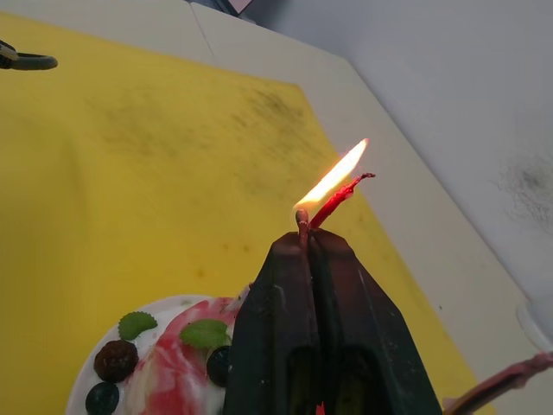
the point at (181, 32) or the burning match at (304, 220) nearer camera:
The burning match at (304, 220).
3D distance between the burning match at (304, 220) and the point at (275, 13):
1.03 metres.
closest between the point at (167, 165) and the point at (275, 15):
The point at (167, 165).
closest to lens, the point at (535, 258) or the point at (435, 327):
The point at (435, 327).
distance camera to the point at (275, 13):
0.96 metres.
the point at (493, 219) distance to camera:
0.54 metres.
